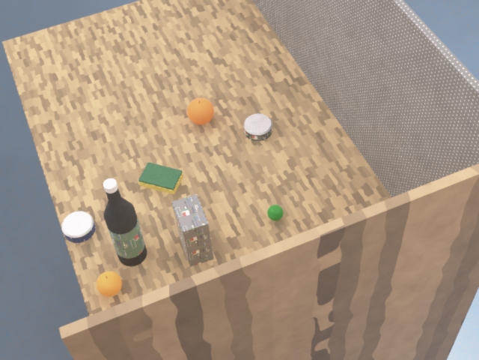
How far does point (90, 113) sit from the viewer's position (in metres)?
2.14

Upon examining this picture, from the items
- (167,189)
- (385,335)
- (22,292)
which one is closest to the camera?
(385,335)

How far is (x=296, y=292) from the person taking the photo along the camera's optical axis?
127.4 centimetres

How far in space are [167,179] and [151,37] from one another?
2.097ft

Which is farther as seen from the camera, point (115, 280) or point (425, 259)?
point (115, 280)

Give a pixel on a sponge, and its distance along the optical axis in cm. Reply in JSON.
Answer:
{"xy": [161, 178], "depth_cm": 193.5}

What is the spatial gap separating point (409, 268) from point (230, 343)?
0.39 m

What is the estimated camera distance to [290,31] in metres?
2.18

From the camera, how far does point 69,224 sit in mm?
1844

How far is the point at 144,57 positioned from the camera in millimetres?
2286

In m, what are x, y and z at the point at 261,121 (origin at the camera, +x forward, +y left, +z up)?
(2.037, -0.065, 0.172)

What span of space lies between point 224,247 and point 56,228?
4.494 feet

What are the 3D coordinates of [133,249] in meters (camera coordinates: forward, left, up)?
(1.739, 0.265, -0.173)

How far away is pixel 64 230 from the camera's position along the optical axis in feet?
6.01

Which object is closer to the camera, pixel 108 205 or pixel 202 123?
pixel 108 205

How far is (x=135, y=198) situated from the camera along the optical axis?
1.93 metres

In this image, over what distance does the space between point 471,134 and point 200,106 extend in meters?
0.87

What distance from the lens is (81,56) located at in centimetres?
230.5

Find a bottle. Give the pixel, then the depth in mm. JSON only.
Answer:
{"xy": [123, 226], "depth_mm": 1656}
